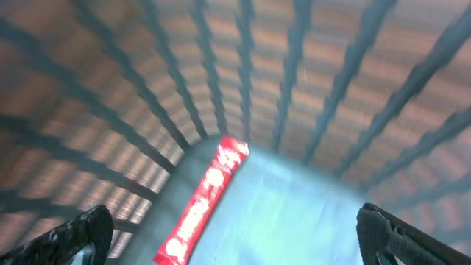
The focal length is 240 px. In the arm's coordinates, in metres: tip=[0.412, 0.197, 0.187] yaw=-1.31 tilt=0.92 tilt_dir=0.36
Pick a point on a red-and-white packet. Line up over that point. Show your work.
Red-and-white packet: at (174, 252)
Where the gripper would land: (254, 237)
Gap right in the image ≈ -0.083 m
Gap up in the image ≈ -0.015 m
Image right, in the arm's axes = (cos(yaw), sin(yaw)) = (cos(-1.31), sin(-1.31)) = (0.258, -0.966)
Image up, in the arm's axes = (-sin(yaw), cos(yaw)) = (0.966, 0.258)
Move = gap right × image right + gap up × image up = -0.083 × (0.258, -0.966) + (-0.015) × (0.966, 0.258) = (-0.036, 0.076) m
Goal = tip + move = (0.412, 0.197) + (-0.036, 0.076) = (0.376, 0.273) m
Length of the move = √((-0.036)² + 0.076²) = 0.084 m
Lined up already (within 0.02 m)? 0.084 ≥ 0.02, so no
